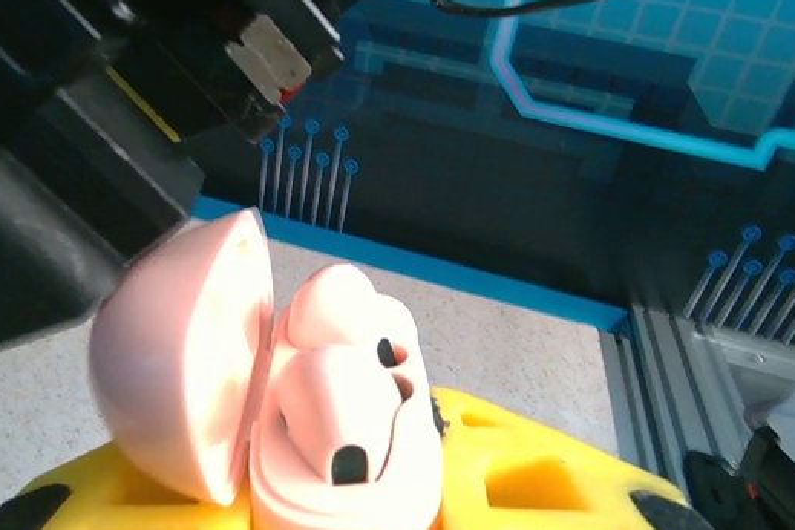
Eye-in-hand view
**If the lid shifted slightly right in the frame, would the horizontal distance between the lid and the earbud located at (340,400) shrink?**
yes

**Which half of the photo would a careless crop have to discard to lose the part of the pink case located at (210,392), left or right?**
left

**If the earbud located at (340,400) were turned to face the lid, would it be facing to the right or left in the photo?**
left

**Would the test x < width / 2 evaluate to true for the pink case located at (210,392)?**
yes

